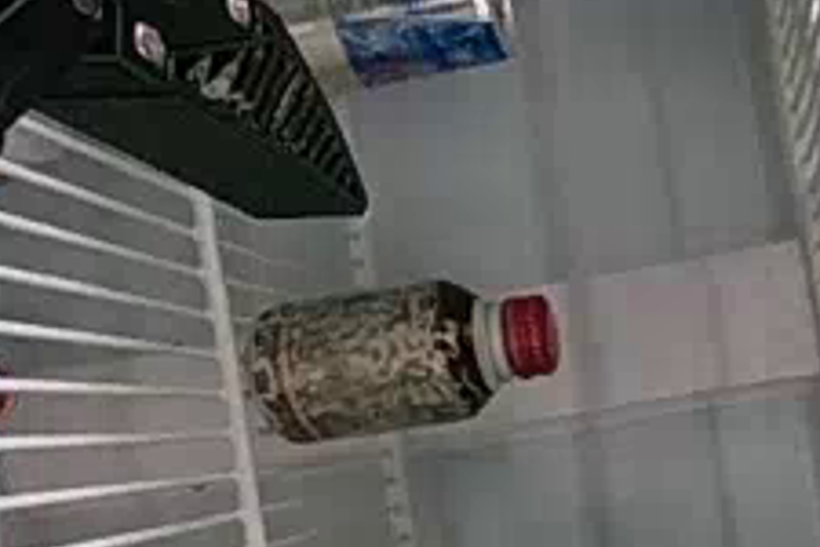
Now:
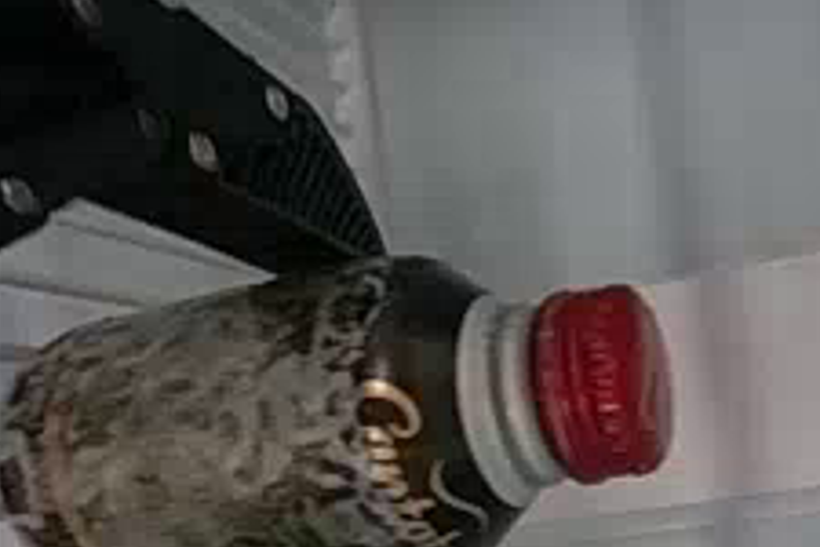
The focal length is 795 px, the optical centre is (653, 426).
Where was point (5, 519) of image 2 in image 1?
[256, 397]
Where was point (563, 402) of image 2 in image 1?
[516, 342]
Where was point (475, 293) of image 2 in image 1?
[474, 296]
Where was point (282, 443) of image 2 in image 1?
[400, 358]
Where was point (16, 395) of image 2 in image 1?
[256, 341]
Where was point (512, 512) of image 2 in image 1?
[489, 394]
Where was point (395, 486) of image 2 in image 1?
[448, 376]
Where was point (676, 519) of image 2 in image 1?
[554, 425]
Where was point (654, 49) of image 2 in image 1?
[539, 140]
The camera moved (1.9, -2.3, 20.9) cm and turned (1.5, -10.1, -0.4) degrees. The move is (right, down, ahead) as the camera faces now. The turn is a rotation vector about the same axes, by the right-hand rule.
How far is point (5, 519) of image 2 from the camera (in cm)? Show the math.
Match in image 1: (256, 397)
Lens distortion: too large to triangulate
Estimated depth ≈ 15.4 cm
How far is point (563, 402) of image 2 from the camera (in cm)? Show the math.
Match in image 1: (516, 342)
Lens distortion: small
Corrected for the turn = (516, 342) rotated by (-1.5, 10.1, 0.4) degrees = (658, 364)
Parallax in x = 658 - 563 = 95 px
Pixels from centre = 658 - 653 = 5 px
Depth = (focal length * move right - pixels from centre * move ahead) / parallax = (795 * 1.9 - 5 * 20.9) / 95 = (1510.5 - 104.5) / 95 = 1406 / 95 = 14.8 cm
